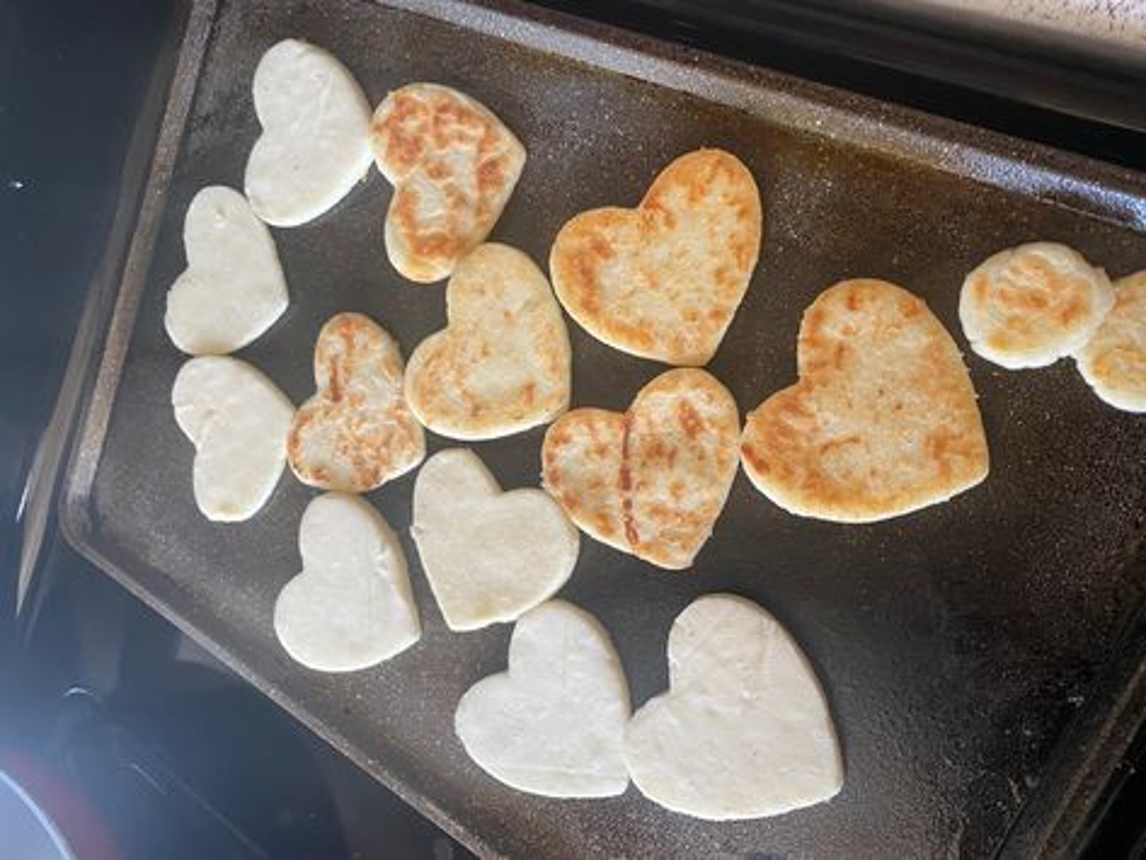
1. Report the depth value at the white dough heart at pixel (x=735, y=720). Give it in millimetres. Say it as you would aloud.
six hundred sixty-three millimetres
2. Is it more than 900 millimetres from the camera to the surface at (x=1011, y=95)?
no
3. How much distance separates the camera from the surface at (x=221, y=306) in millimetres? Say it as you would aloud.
seven hundred fifty-six millimetres
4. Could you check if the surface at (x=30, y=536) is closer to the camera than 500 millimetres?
no
